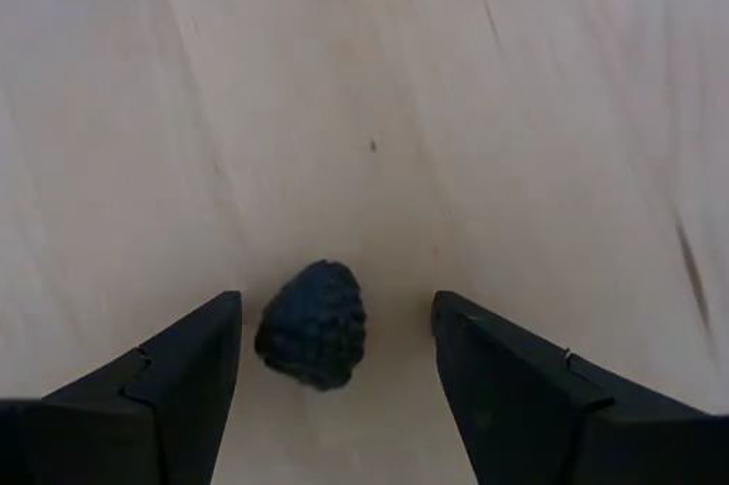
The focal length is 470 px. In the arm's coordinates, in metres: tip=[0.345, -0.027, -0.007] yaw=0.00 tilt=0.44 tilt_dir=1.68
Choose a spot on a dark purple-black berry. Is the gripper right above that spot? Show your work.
Dark purple-black berry: pixel (312, 329)
Going straight down, the gripper lands at: (340, 312)
Gap right in the picture ~ -0.006 m
Gap up in the picture ~ -0.003 m
Picture right, in the arm's axes = (cos(yaw), sin(yaw)) = (cos(0.00), sin(0.00)) = (1.000, 0.000)
Picture up, in the arm's axes = (-sin(yaw), cos(yaw)) = (0.000, 1.000)
Move = gap right * picture right + gap up * picture up = -0.006 * (1.000, 0.000) + (-0.003) * (0.000, 1.000) = (-0.006, -0.003) m
Goal = tip + move = (0.345, -0.027) + (-0.006, -0.003) = (0.339, -0.030) m
Distance to move = sqrt((-0.006)**2 + (-0.003)**2) = 0.007 m
Lined up (within 0.02 m)? 0.007 < 0.02, so yes
